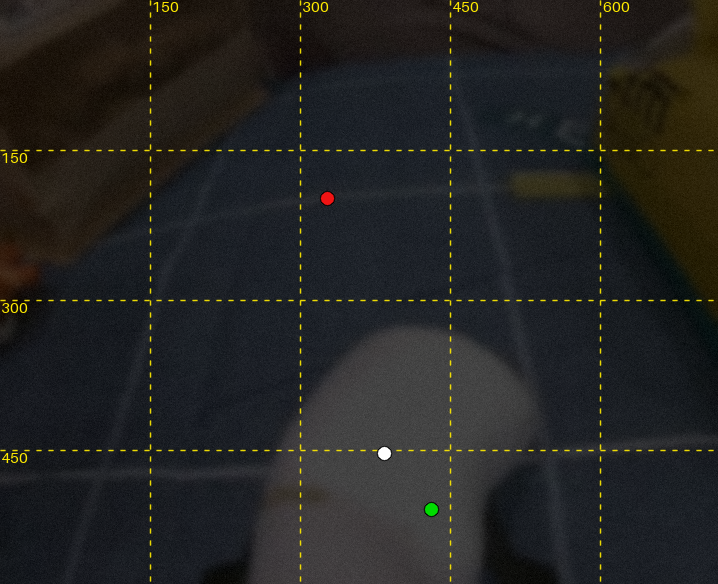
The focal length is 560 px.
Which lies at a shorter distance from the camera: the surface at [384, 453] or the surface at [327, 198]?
The surface at [384, 453] sits closer.
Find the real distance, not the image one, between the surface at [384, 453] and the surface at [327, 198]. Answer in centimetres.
Straight line: 15.2 cm.
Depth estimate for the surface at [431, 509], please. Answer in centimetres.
8.4 cm from the camera.
